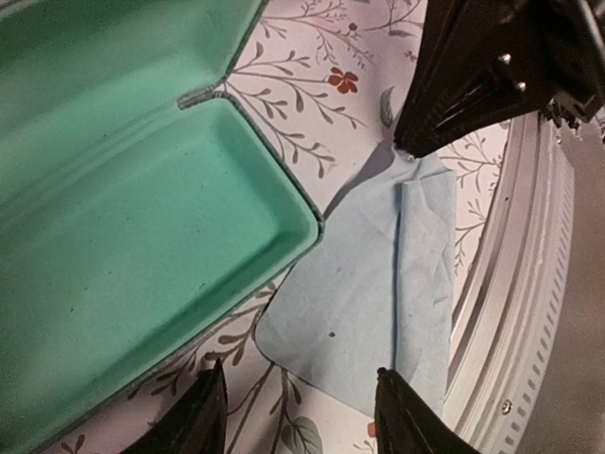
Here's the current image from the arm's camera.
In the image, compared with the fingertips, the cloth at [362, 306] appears higher.
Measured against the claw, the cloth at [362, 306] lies right.
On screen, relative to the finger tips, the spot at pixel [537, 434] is lower.
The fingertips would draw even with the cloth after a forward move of 4.1 cm.
